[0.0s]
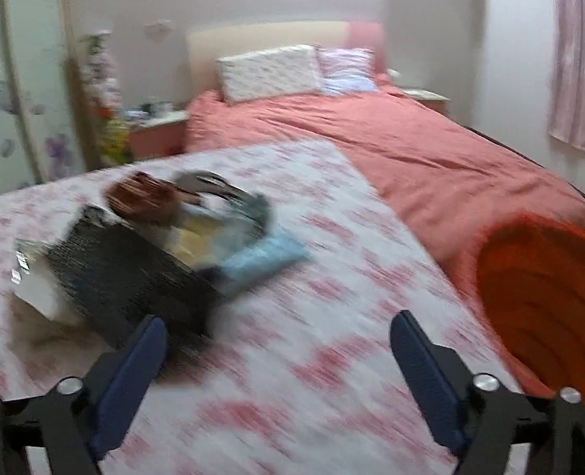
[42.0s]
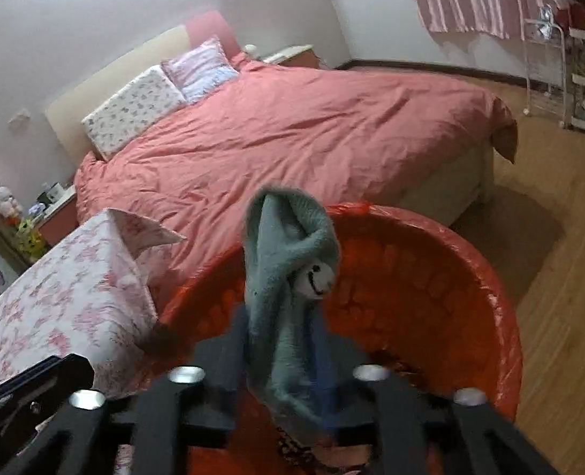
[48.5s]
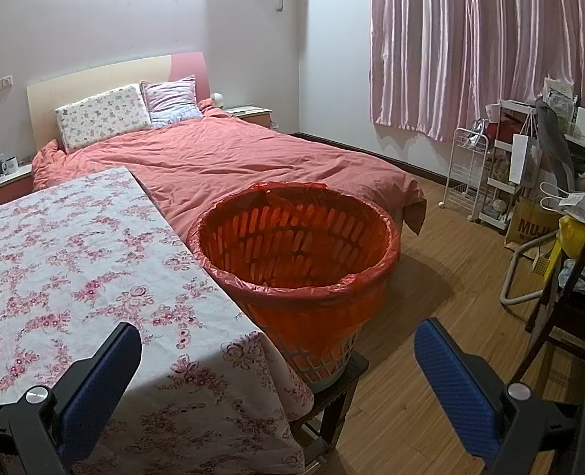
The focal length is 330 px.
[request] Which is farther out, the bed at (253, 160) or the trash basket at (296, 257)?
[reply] The bed
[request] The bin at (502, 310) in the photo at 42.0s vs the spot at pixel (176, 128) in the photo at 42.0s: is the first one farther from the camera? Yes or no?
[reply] No
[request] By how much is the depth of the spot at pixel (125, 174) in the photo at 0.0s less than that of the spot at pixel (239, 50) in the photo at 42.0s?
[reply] 66.3 inches
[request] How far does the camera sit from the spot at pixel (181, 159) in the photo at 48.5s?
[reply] ~61.9 inches
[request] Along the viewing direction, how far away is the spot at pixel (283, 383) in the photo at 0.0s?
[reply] ~8.5 inches
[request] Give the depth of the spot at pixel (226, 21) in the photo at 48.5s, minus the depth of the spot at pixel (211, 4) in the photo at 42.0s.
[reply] 17.2 inches
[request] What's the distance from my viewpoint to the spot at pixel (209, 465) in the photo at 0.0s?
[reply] ~6.4 inches
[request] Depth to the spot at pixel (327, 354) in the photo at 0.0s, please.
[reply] ~9.2 inches
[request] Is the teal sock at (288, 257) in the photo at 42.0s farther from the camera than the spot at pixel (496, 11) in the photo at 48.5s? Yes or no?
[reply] No
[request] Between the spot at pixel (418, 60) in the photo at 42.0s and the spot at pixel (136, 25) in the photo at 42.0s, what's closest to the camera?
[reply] The spot at pixel (136, 25) in the photo at 42.0s
